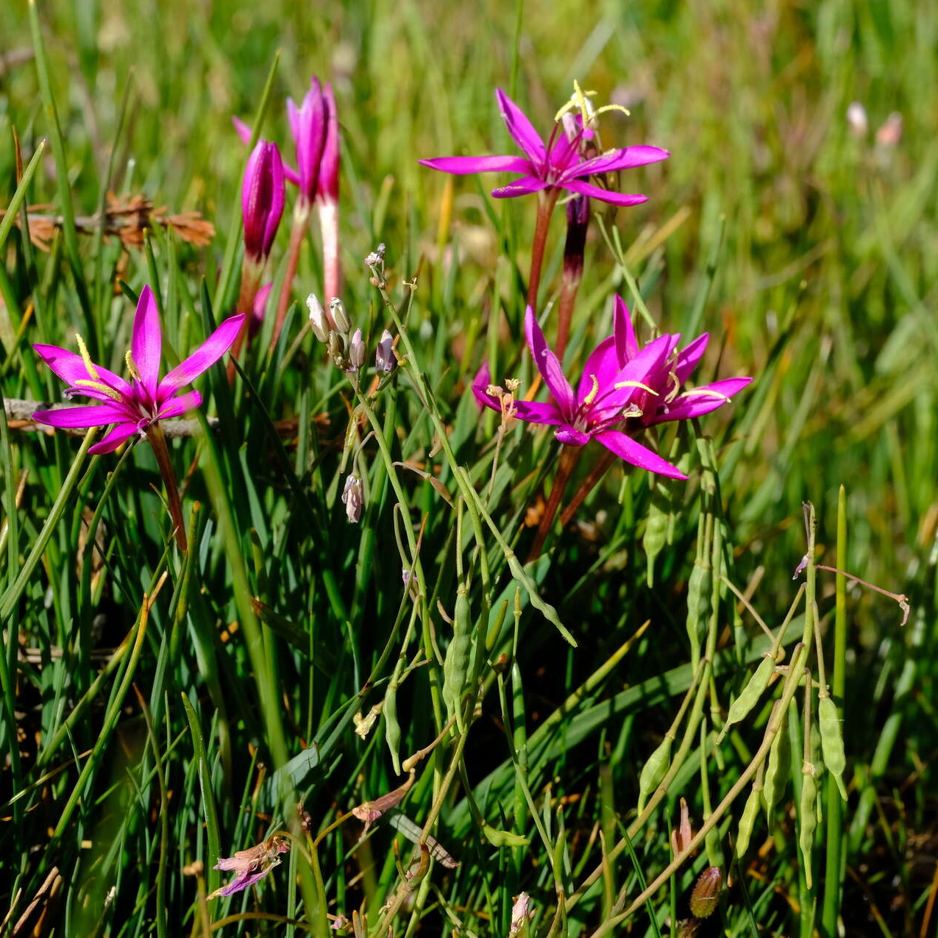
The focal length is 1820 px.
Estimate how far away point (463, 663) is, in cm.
27.0
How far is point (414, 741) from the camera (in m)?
0.311
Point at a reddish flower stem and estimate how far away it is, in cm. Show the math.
Pixel: (290, 267)
Edge pixels: (275, 343), (302, 204)
Span in the image = √((302 - 275)² + (343 - 204)²) = 142 px
Physical span ≈ 2.6 cm
Distance = focal length · physical span / span in the image = 1820 · 2.6 / 142 = 33.3 cm
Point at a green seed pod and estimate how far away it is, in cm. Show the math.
Pixel: (457, 654)
Edge pixels: (450, 717), (466, 586)
Span in the image = √((466 - 450)² + (717 - 586)²) = 132 px
Physical span ≈ 1.9 cm
Distance = focal length · physical span / span in the image = 1820 · 1.9 / 132 = 26.2 cm
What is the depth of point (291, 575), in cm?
31.6
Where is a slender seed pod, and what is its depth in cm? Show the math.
Pixel: (831, 741)
Edge pixels: (822, 690), (844, 801)
Span in the image = √((844 - 822)² + (801 - 690)²) = 113 px
Physical span ≈ 1.7 cm
Distance = focal length · physical span / span in the image = 1820 · 1.7 / 113 = 27.4 cm
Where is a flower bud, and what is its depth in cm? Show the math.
Pixel: (262, 199)
Edge pixels: (257, 261), (265, 140)
Span in the image = √((265 - 257)² + (261 - 140)²) = 121 px
Physical span ≈ 2.1 cm
Distance = focal length · physical span / span in the image = 1820 · 2.1 / 121 = 31.6 cm
